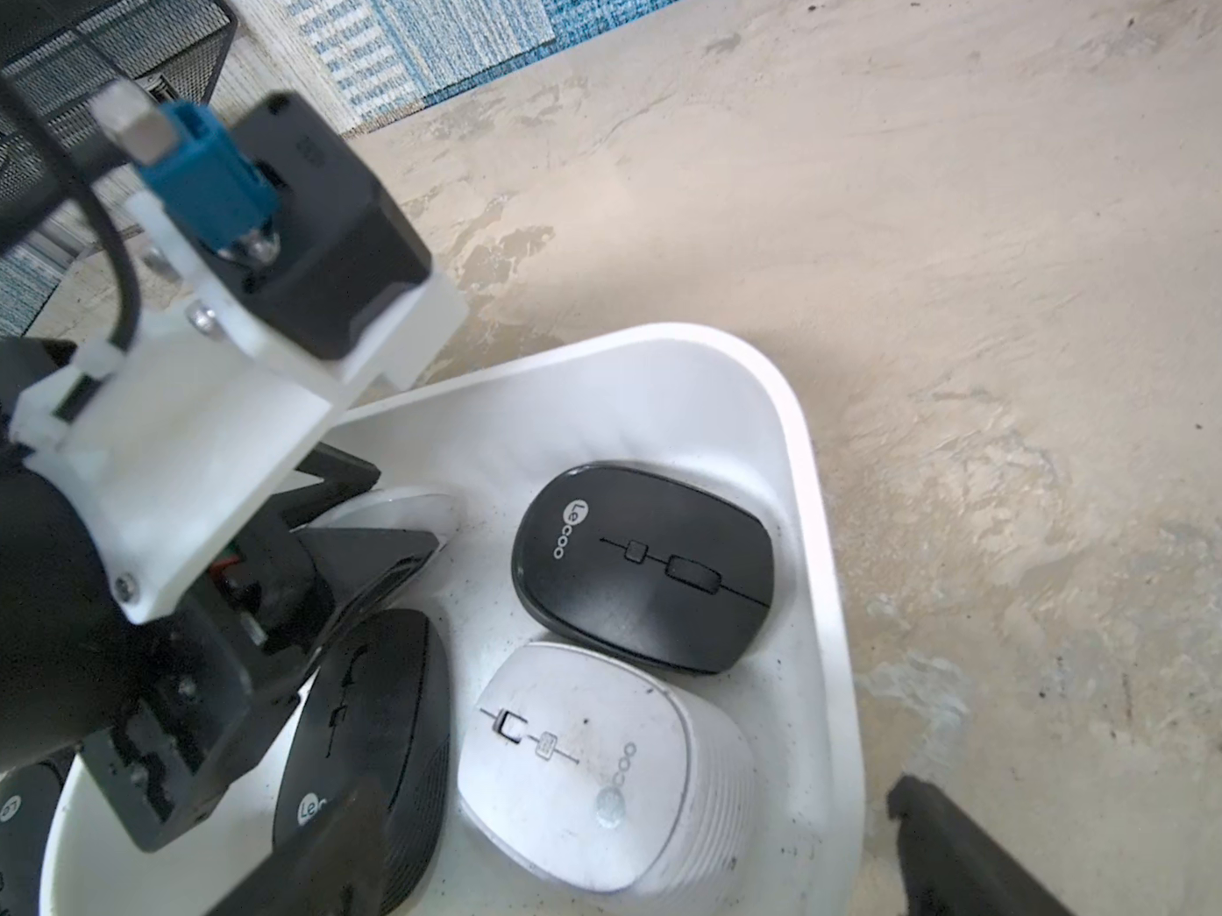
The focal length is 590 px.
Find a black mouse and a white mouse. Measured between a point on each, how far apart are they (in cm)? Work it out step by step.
Black mouse: at (643, 567), depth ≈ 19.4 cm
White mouse: at (608, 783), depth ≈ 16.3 cm
Difference across the image ≈ 5.2 cm
Depth difference = 19.4 − 16.3 = 3.1 cm
Total distance = √(difference across the image² + depth difference²) = √(5.2² + 3.1²) = 6.1 cm
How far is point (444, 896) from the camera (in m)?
0.199
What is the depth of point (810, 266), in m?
0.259
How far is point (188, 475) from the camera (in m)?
0.128
